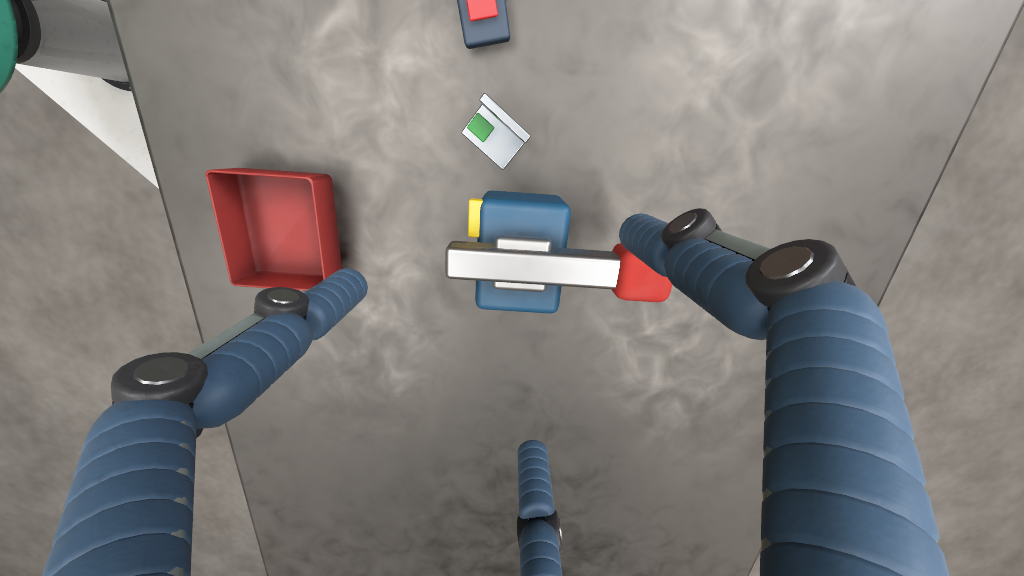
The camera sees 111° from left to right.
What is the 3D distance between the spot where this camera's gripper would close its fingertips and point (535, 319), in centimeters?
36.0

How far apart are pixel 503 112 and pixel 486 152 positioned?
0.061m

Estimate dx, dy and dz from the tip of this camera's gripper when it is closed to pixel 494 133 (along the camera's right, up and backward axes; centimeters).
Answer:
(-1.8, 20.4, -26.1)

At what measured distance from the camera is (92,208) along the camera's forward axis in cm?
131.5

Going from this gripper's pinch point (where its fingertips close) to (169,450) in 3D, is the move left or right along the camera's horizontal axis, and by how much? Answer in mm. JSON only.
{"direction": "left", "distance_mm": 60}

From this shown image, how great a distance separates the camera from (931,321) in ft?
4.861

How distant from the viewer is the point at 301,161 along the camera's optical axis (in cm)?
44.4

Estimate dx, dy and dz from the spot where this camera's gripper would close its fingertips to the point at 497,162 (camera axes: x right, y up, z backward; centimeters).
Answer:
(-1.5, 17.4, -27.3)

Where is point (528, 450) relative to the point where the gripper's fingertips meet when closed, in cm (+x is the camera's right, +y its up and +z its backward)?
(1.1, -6.2, -1.5)

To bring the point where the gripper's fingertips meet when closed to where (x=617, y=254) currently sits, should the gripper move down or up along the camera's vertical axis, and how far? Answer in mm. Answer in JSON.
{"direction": "up", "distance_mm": 56}

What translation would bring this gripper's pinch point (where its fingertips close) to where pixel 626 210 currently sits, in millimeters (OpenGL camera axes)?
(151, 121, -300)

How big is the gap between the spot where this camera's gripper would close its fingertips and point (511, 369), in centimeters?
40.3

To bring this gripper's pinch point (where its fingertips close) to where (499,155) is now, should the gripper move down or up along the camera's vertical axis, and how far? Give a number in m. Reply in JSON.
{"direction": "up", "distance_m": 0.181}

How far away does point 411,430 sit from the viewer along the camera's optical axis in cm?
59.8

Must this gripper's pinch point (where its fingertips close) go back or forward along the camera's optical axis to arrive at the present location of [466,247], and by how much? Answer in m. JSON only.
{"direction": "forward", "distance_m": 0.203}

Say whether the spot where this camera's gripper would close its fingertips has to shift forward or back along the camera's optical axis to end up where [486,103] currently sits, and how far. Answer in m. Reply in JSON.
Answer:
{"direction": "forward", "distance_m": 0.214}

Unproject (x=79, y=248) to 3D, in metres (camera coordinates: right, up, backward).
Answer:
(-1.652, 0.151, -1.370)

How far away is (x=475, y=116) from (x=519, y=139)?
0.057 meters

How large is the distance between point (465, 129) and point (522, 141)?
0.238 feet

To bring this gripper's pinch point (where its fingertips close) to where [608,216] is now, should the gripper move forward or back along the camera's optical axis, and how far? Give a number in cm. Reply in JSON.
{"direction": "forward", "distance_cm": 30.3}
